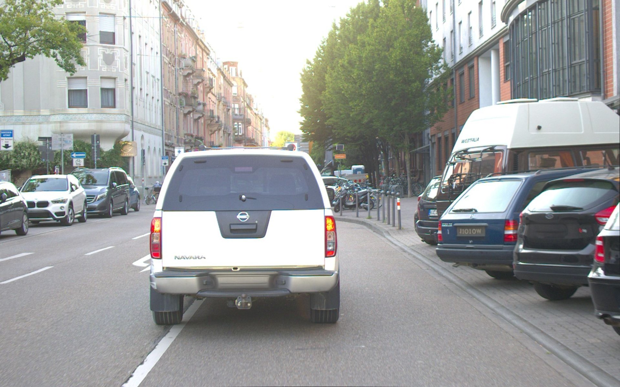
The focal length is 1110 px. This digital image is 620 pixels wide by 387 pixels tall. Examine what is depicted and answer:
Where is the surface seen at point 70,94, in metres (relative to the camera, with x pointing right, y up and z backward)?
(-13.49, 5.34, -62.84)

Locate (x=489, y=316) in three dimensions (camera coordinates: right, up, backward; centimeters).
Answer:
(195, -136, -1184)

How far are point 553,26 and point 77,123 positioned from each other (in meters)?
33.9

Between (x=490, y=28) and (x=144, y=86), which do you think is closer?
(x=490, y=28)

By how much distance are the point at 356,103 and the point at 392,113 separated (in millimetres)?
8001

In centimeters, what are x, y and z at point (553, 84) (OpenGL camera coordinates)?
(808, 342, -3636)

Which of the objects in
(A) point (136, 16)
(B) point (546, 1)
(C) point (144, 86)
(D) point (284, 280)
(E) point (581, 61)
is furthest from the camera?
(C) point (144, 86)

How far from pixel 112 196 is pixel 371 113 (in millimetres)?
20809

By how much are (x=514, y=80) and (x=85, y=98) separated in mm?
26205

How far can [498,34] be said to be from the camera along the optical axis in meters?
52.7

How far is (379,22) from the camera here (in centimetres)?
5790

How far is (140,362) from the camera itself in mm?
9030

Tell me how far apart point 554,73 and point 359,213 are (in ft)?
26.9

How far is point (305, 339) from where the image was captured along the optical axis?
10.3 metres

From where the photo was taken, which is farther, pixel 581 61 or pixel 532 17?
pixel 532 17

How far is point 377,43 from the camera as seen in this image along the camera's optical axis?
56.4m

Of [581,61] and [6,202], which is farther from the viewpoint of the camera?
[581,61]

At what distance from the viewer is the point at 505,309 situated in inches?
480

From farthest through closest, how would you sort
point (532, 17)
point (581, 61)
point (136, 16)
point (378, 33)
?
point (136, 16) → point (378, 33) → point (532, 17) → point (581, 61)

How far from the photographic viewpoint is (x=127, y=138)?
64975 mm

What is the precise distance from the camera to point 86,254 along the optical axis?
2112 centimetres

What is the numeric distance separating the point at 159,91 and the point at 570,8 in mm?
49060

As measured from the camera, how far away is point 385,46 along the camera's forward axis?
184 feet
